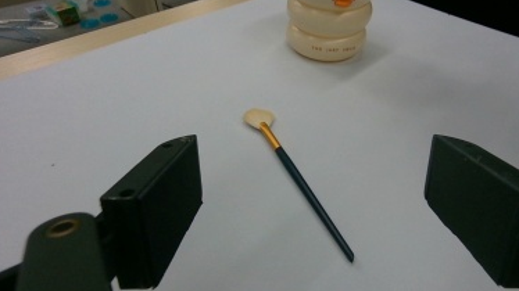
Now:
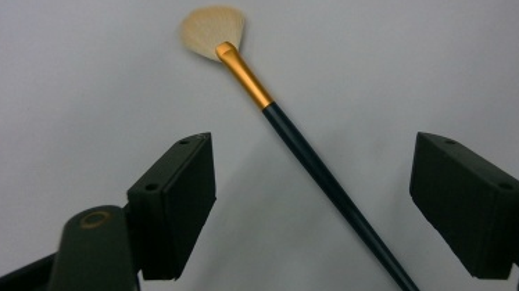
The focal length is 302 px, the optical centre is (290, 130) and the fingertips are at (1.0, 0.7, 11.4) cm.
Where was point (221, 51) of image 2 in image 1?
[261, 125]
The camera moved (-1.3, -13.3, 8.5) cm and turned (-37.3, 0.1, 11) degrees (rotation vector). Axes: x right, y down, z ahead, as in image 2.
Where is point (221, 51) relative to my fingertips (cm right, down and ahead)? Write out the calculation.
Same point in image 1: (261, 125)
Lens distortion: small
Without the rotation = (261, 125) rotated by (37.3, -0.1, -11) degrees = (229, -98)
Parallax in y = -98 - 51 = -149 px
Pixels from centre = -98 - 130 = -228 px
Depth = (focal length · move down - pixels from centre · move ahead) / parallax = (302 · (-13.3) - (-228) · 8.5) / (-149) = (-4016.6 - (-1938)) / (-149) = -2078.6 / (-149) = 14.0 cm
Right of the camera = (x - centre x) · depth / focal length = (221 - 290) · 14.0 / 302 = -3.2 cm
Down from the camera = (y - centre y) · depth / focal length = (51 - 130) · 14.0 / 302 = -3.7 cm
Offset = (right, down, depth) - fingertips = (-3.2, -3.7, 14.0) - (1.0, 0.7, 11.4) = (-4.2, -4.4, 2.6) cm
If I closed now, would that point be between the fingertips? no
